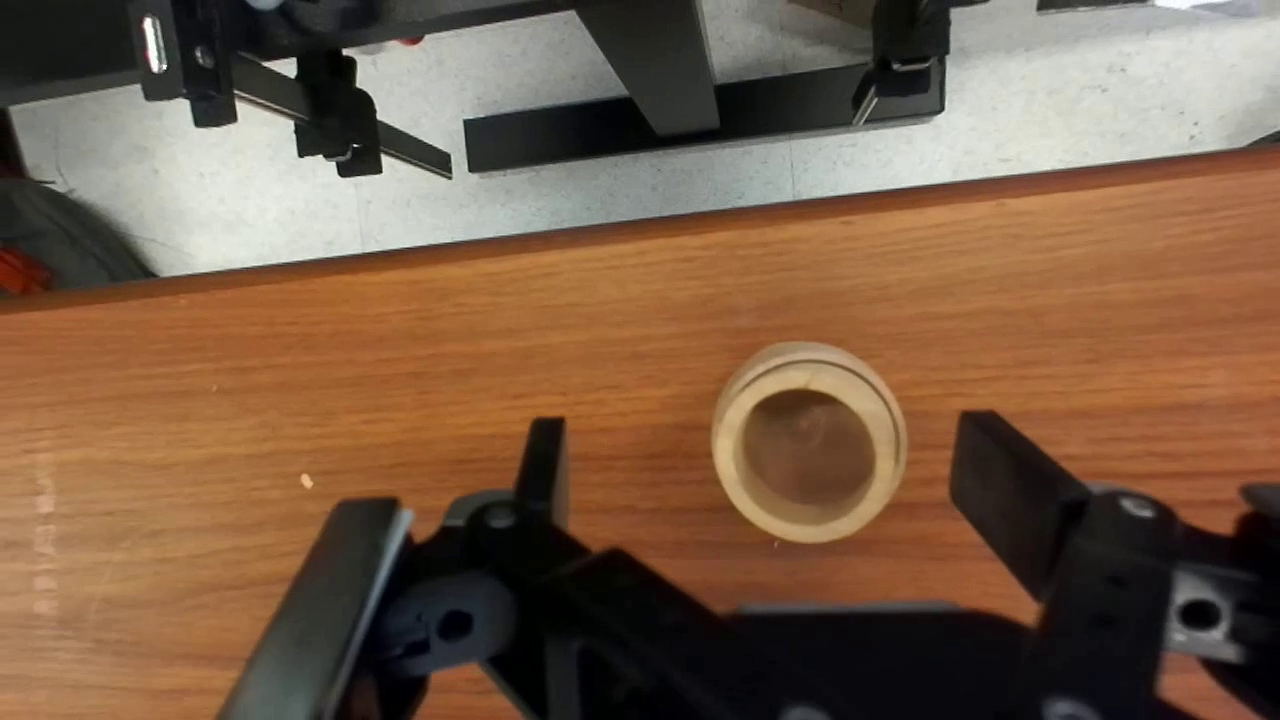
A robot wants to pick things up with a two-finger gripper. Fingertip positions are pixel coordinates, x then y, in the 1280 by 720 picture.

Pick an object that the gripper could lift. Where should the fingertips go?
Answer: [[683, 461], [938, 396]]

